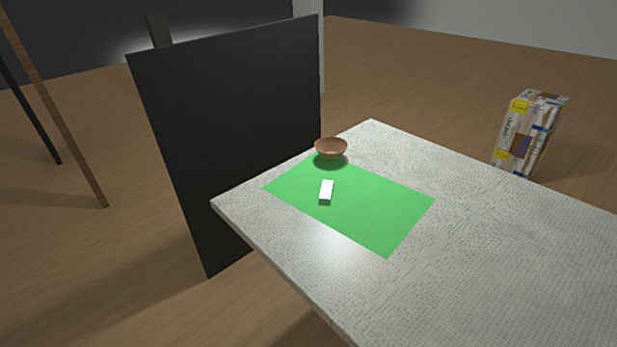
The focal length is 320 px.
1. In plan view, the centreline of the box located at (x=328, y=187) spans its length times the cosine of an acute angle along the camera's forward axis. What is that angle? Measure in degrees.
11
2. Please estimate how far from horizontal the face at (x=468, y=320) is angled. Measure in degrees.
0
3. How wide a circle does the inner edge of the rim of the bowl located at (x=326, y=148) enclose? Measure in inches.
4.1
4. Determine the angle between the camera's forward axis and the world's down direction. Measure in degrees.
54
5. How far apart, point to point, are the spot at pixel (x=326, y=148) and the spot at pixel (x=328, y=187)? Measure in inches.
8.3
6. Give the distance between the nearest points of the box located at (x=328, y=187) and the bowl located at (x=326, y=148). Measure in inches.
3.8
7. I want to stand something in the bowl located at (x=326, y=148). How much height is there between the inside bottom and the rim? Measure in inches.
1.7
